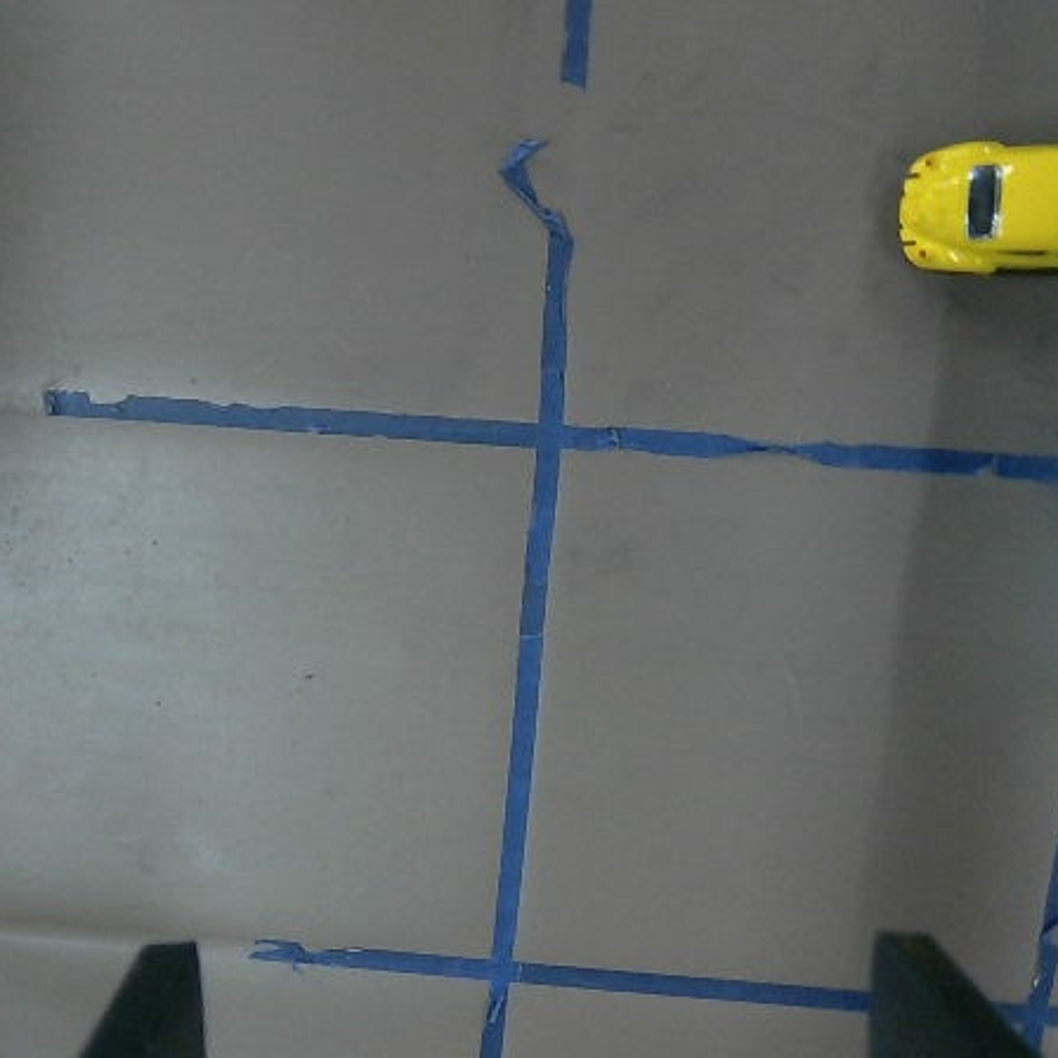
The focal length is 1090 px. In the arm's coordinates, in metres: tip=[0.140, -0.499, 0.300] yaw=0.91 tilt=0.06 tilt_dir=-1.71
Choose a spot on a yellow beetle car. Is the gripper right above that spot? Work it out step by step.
Yellow beetle car: pixel (988, 206)
Going straight down, the gripper lands at: (516, 616)
Error right in the image ≈ 0.171 m
Error up in the image ≈ 0.155 m
Image right, in the arm's axes = (cos(yaw), sin(yaw)) = (cos(0.91), sin(0.91)) = (0.614, 0.790)
Image up, in the arm's axes = (-sin(yaw), cos(yaw)) = (-0.790, 0.614)
Move = error right * image right + error up * image up = 0.171 * (0.614, 0.790) + 0.155 * (-0.790, 0.614) = (-0.017, 0.230) m
Target = tip + move = (0.140, -0.499) + (-0.017, 0.230) = (0.123, -0.269) m
Distance to move = sqrt((-0.017)^2 + 0.230^2) = 0.231 m
Lined up (within 0.02 m)? 0.231 >= 0.02, so no
